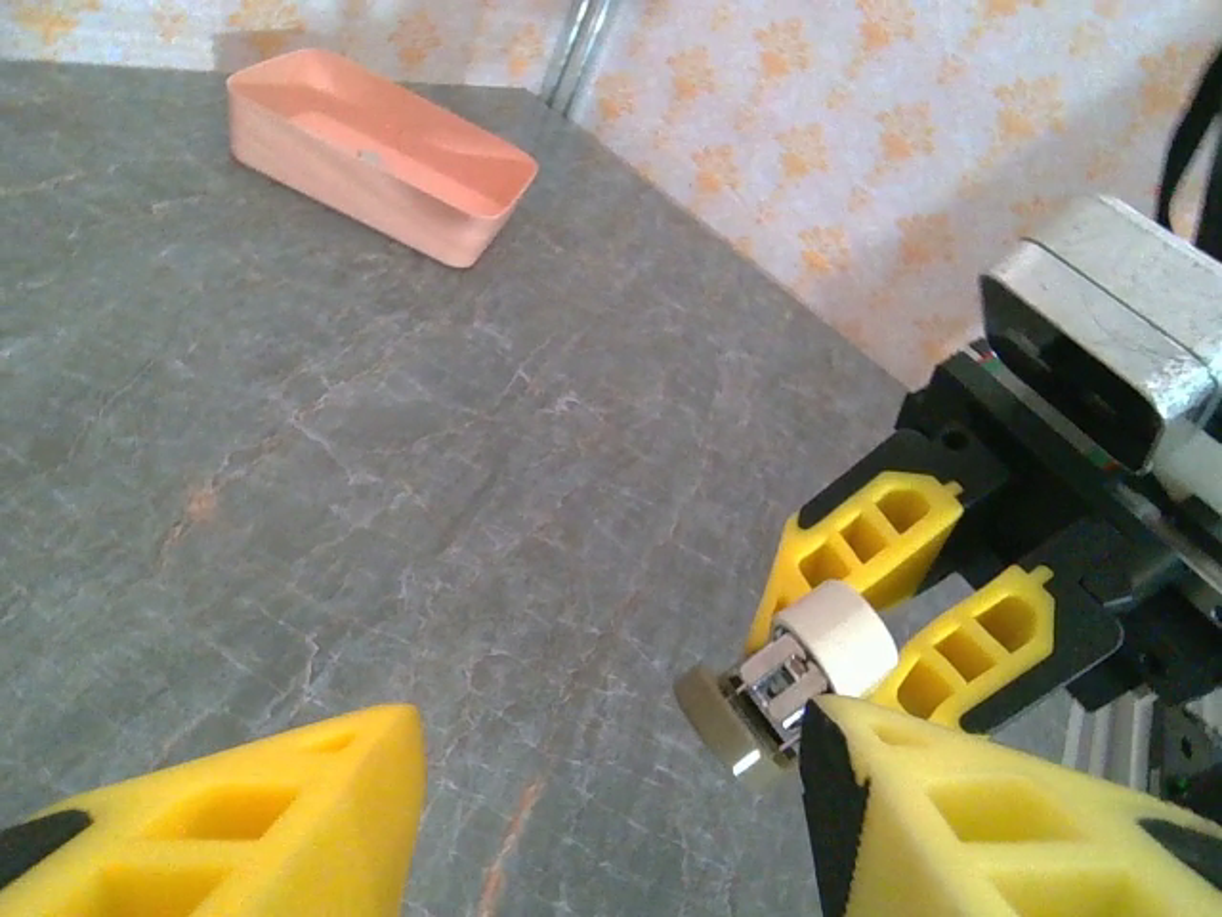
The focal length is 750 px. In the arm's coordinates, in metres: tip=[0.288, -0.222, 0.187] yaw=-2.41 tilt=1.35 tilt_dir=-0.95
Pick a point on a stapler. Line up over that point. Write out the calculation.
Stapler: pixel (823, 650)
Spot straight below the gripper: below the picture
Gap right in the picture ≈ 0.052 m
Gap up in the picture ≈ 0.038 m
Picture right, in the arm's axes = (cos(yaw), sin(yaw)) = (cos(-2.41), sin(-2.41)) = (-0.744, -0.668)
Picture up, in the arm's axes = (-sin(yaw), cos(yaw)) = (0.668, -0.744)
Move = gap right × picture right + gap up × picture up = 0.052 × (-0.744, -0.668) + 0.038 × (0.668, -0.744) = (-0.013, -0.063) m
Target = tip + move = (0.288, -0.222) + (-0.013, -0.063) = (0.275, -0.285) m
Distance to move = √((-0.013)² + (-0.063)²) = 0.064 m
Already lined up (within 0.02 m)? 0.064 ≥ 0.02, so no
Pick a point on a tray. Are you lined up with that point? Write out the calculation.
Tray: pixel (363, 184)
Spot straight below the gripper: below the picture
Gap right in the picture ≈ -0.104 m
Gap up in the picture ≈ 0.409 m
Picture right, in the arm's axes = (cos(yaw), sin(yaw)) = (cos(-2.41), sin(-2.41)) = (-0.744, -0.668)
Picture up, in the arm's axes = (-sin(yaw), cos(yaw)) = (0.668, -0.744)
Move = gap right × picture right + gap up × picture up = -0.104 × (-0.744, -0.668) + 0.409 × (0.668, -0.744) = (0.351, -0.235) m
Target = tip + move = (0.288, -0.222) + (0.351, -0.235) = (0.639, -0.457) m
Distance to move = √(0.351² + (-0.235)²) = 0.422 m
Lined up (within 0.02 m)? 0.422 ≥ 0.02, so no
